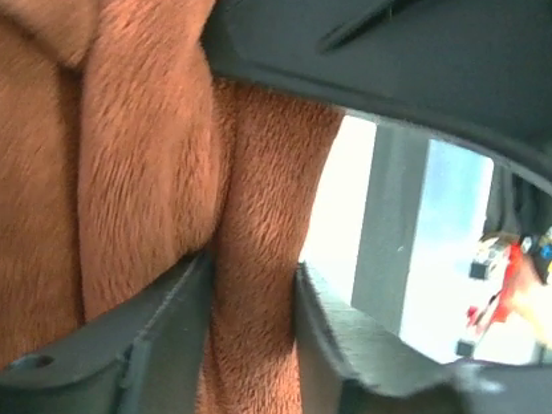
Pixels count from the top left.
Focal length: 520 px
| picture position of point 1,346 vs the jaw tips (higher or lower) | lower |
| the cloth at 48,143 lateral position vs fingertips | 0.04 meters to the left |
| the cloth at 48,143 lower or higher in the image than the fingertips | higher |
